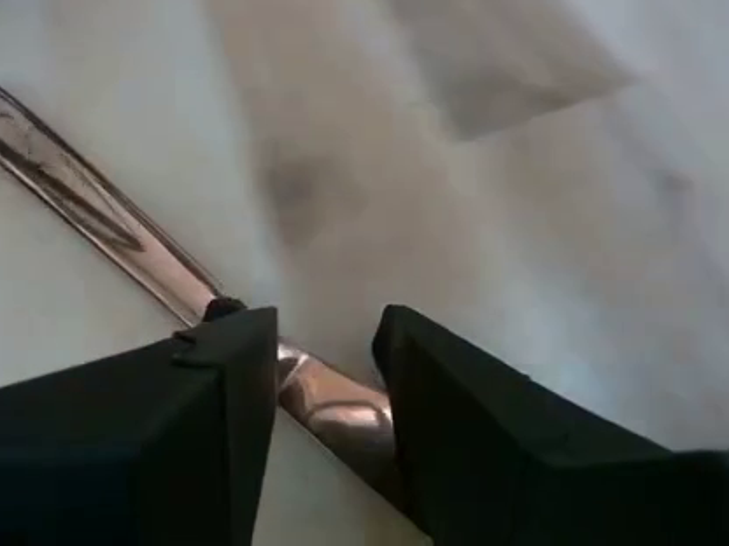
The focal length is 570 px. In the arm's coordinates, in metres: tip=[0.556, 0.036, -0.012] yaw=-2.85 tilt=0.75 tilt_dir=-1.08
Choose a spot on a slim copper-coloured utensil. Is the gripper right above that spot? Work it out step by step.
Slim copper-coloured utensil: pixel (99, 216)
Spot straight below the gripper: (339, 330)
Offset right in the picture ≈ -0.051 m
Offset up in the picture ≈ 0.026 m
Picture right, in the arm's axes = (cos(yaw), sin(yaw)) = (cos(-2.85), sin(-2.85)) = (-0.958, -0.287)
Picture up, in the arm's axes = (-sin(yaw), cos(yaw)) = (0.287, -0.958)
Move = offset right * picture right + offset up * picture up = -0.051 * (-0.958, -0.287) + 0.026 * (0.287, -0.958) = (0.056, -0.010) m
New position = tip + move = (0.556, 0.036) + (0.056, -0.010) = (0.612, 0.026) m
Distance to move = sqrt(0.056^2 + (-0.010)^2) = 0.057 m
Lined up (within 0.02 m)? 0.057 >= 0.02, so no
